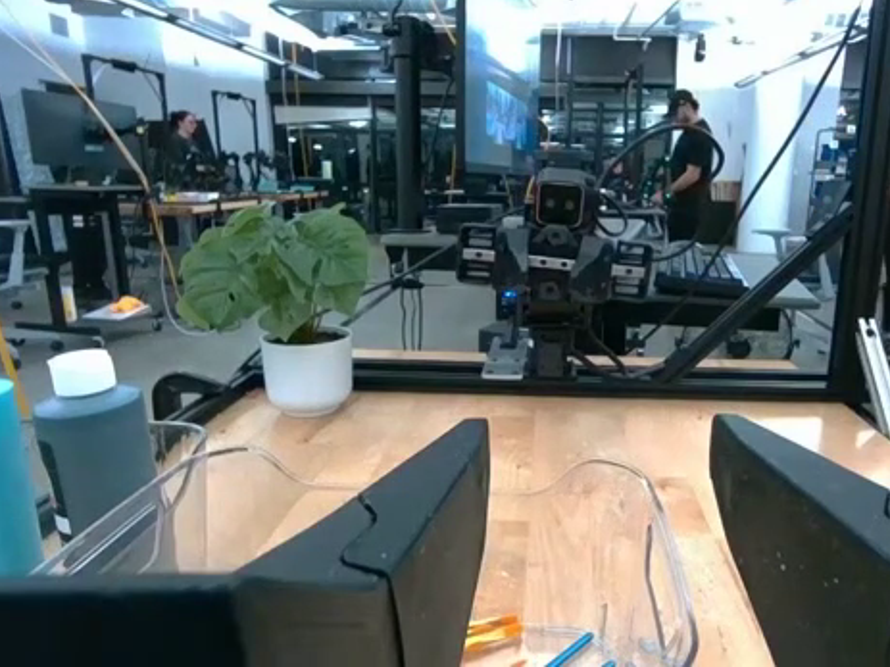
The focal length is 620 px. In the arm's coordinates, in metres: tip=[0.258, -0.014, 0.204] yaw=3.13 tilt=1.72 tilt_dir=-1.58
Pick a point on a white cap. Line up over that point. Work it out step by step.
White cap: at (81, 370)
Going straight down, the gripper lands: below the image
Error right in the image ≈ -0.250 m
Error up in the image ≈ 0.207 m
Image right, in the arm's axes = (cos(yaw), sin(yaw)) = (cos(3.13), sin(3.13)) = (-1.000, 0.012)
Image up, in the arm's axes = (-sin(yaw), cos(yaw)) = (-0.012, -1.000)
Move = error right × image right + error up × image up = -0.250 × (-1.000, 0.012) + 0.207 × (-0.012, -1.000) = (0.248, -0.210) m
New position = tip + move = (0.258, -0.014) + (0.248, -0.210) = (0.506, -0.224) m
Distance to move = √(0.248² + (-0.210)²) = 0.325 m
Already lined up (within 0.02 m)? 0.325 ≥ 0.02, so no
